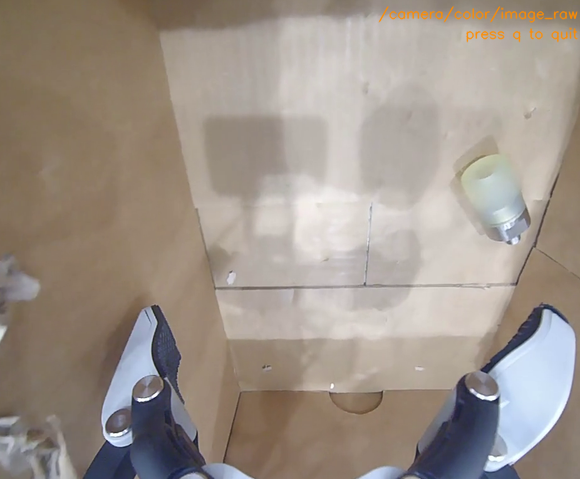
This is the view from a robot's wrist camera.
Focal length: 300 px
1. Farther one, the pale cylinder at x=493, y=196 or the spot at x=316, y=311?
spot at x=316, y=311
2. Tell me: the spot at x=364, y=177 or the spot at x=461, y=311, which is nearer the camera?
spot at x=364, y=177
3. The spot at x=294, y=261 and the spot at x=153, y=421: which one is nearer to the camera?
spot at x=153, y=421
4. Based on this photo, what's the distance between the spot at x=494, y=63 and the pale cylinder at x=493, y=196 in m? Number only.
0.068
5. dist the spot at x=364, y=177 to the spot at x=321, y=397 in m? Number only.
0.196
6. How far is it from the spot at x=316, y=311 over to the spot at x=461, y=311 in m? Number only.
0.110
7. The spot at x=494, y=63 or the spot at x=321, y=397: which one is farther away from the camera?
spot at x=321, y=397
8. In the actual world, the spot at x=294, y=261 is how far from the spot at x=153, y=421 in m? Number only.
0.147
